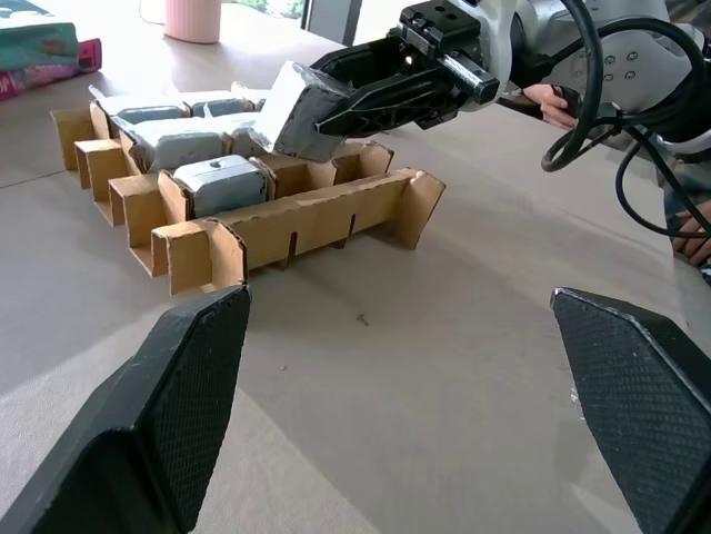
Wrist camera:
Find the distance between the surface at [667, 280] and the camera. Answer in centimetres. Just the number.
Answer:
35.5
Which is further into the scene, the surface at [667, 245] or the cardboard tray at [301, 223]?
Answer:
surface at [667, 245]
